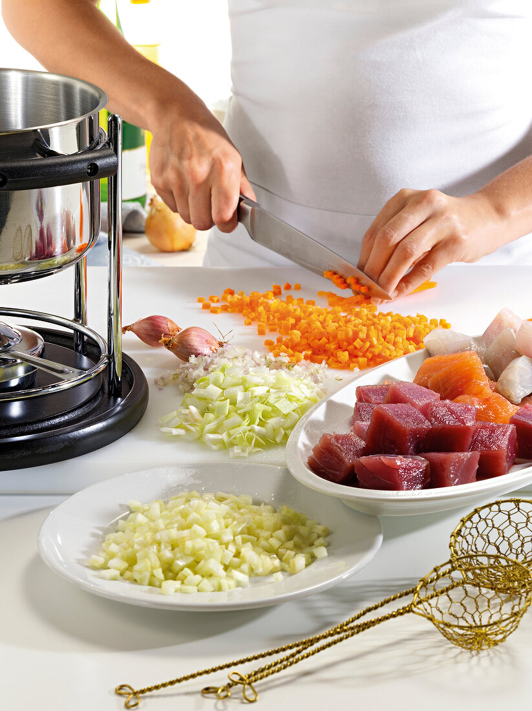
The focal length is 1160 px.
Looking at this photo, would you say the chef's knife is nearer to the camera than the raw tuna cube at (x=392, y=472)?
No.

Could you tell me how far apart the chef's knife at (x=298, y=246) and the raw tuna cube at (x=392, y=472) really are? Answer in a sentence.
That's roughly 48.5 cm.

Which one's nearer, the surface at (x=261, y=22) or the oval white platter at (x=238, y=478)? Answer in a sentence.
The oval white platter at (x=238, y=478) sits closer.

nearer the camera? the surface at (x=6, y=382) or the surface at (x=531, y=81)
Tell me briefly.
the surface at (x=6, y=382)

How far is the surface at (x=253, y=394) from where the picture was taken? Answer in a sentence.
It's 92.7 cm away.

What is the direct line distance between the oval white platter at (x=238, y=478) and the surface at (x=531, y=81)? Answer in a sentence.
That's roughly 73.6 cm.

